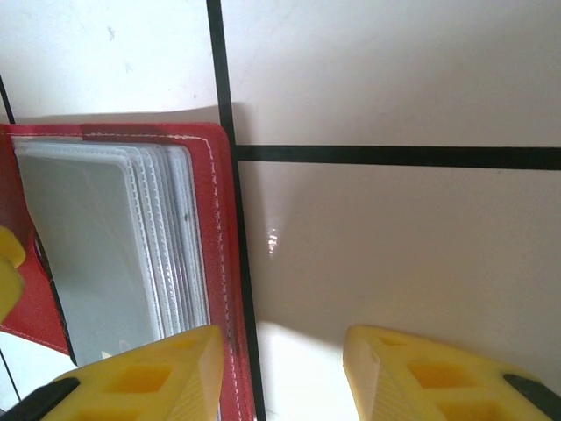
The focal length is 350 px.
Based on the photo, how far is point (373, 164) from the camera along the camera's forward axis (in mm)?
72

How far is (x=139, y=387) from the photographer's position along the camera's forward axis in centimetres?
7.1

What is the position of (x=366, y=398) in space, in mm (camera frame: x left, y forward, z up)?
(-20, 79, -42)

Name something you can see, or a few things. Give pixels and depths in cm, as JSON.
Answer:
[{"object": "grey card", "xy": [87, 246], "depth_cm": 11.0}]

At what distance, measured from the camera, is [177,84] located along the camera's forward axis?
8.8 centimetres

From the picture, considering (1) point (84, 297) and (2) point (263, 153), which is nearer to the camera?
(2) point (263, 153)

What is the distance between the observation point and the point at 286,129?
0.079 metres

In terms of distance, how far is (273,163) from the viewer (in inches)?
3.27

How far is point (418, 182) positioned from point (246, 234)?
46 mm

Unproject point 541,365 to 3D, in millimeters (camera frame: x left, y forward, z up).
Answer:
(-53, 69, -30)

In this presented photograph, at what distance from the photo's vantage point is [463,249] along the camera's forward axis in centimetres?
6.9

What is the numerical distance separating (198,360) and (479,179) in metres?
0.065

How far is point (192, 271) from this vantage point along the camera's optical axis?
0.098 meters

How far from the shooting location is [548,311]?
65mm

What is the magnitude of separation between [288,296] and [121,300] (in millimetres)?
56

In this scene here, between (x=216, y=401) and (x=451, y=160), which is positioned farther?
(x=216, y=401)

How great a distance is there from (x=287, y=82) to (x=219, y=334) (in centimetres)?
6.3
